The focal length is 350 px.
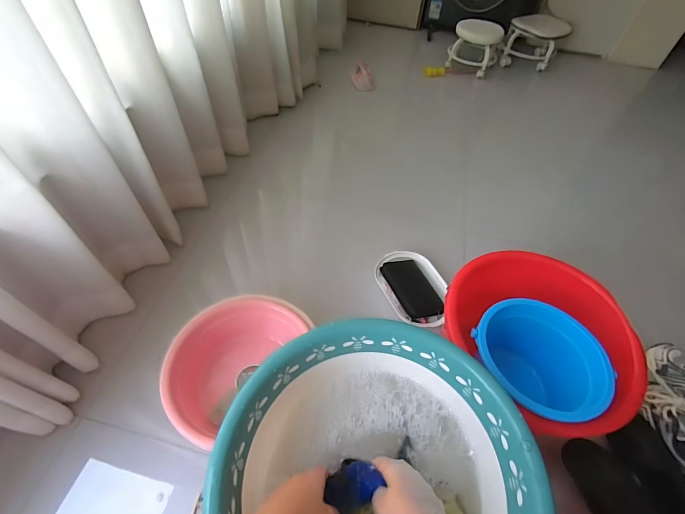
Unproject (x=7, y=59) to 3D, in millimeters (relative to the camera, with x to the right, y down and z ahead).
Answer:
(-581, -343, 611)

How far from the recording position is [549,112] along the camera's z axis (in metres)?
1.951

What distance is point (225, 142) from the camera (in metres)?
1.197

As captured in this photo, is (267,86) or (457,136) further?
(457,136)

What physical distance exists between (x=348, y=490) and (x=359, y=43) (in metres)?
2.514

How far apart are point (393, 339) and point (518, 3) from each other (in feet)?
7.021

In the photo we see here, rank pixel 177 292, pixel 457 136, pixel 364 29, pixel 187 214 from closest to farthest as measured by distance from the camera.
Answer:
pixel 177 292 → pixel 187 214 → pixel 457 136 → pixel 364 29

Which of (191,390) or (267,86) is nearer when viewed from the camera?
(191,390)

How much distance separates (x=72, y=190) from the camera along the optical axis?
29.80 inches

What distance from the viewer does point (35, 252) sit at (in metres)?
0.689

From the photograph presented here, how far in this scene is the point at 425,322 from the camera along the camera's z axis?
933 mm

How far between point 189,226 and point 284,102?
28.03 inches

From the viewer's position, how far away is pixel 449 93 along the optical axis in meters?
1.932

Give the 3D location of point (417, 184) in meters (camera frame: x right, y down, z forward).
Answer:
(0.465, -0.451, 2.183)

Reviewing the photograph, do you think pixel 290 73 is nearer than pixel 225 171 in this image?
No

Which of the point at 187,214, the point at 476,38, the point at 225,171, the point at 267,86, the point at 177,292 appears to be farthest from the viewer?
the point at 476,38

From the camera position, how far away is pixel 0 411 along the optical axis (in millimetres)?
645

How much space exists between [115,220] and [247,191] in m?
0.676

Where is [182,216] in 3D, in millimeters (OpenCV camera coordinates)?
(-506, -128, 1111)

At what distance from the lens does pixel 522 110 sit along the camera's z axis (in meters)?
1.983

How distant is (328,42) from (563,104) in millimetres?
1319

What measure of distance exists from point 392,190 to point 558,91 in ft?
3.436

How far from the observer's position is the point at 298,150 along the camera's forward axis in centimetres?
178.0
